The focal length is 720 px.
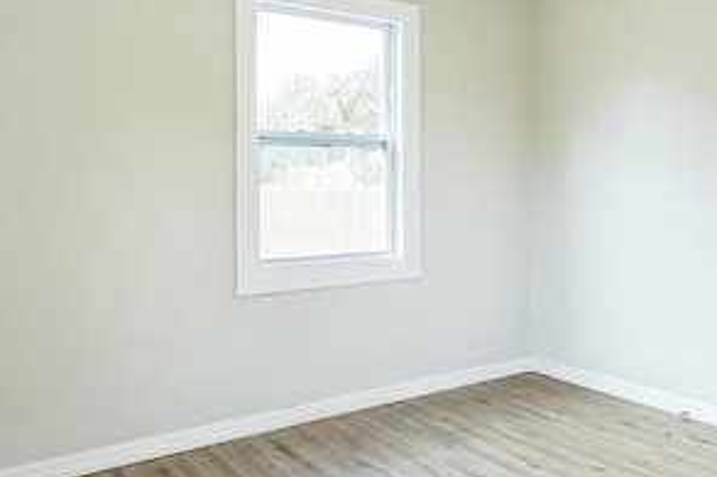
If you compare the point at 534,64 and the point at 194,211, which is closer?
the point at 194,211

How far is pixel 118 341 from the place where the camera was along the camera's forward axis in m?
3.57

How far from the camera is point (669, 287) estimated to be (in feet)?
12.4

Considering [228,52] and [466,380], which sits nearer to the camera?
[228,52]

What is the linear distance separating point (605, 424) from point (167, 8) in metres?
2.98

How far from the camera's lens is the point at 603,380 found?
4.22 metres

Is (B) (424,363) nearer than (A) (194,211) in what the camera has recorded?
No

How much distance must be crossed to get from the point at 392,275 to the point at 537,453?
1353 millimetres

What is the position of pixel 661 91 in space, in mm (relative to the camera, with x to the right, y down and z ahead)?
(1680, -812, 3709)

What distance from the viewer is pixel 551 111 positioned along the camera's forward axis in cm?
452

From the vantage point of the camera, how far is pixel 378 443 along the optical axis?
363cm

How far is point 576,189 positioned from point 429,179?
3.06ft

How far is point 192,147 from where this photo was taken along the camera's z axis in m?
3.66

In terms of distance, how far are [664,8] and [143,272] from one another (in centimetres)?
298

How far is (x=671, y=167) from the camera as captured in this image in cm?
369

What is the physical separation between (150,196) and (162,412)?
1.01 meters

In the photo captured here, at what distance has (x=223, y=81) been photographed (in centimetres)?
371

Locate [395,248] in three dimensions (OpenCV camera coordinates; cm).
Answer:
(24, 5, 431)

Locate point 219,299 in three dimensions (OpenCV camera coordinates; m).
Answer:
(-0.64, 0.29, 3.78)

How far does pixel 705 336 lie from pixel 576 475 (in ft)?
3.70

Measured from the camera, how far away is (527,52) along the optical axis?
4632 mm
